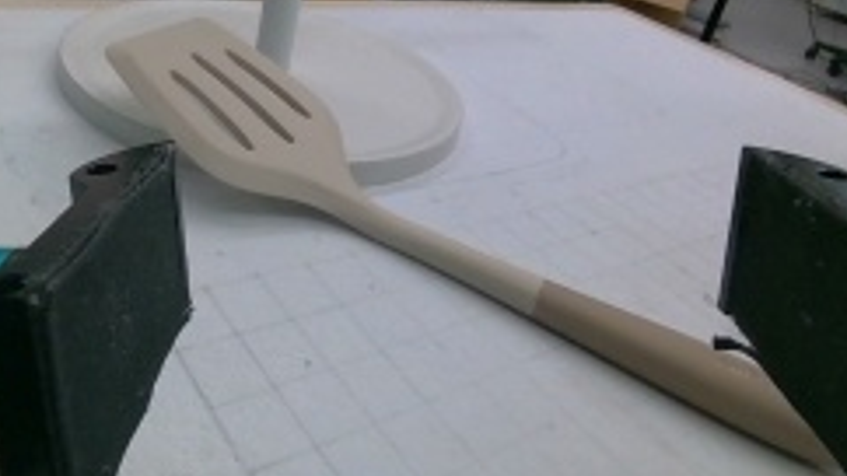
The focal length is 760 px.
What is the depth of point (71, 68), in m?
0.350
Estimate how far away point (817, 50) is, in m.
3.521
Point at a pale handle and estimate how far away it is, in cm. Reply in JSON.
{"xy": [712, 379], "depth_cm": 24.7}
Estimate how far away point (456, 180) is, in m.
0.361
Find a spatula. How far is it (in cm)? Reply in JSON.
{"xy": [239, 113], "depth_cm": 31.5}
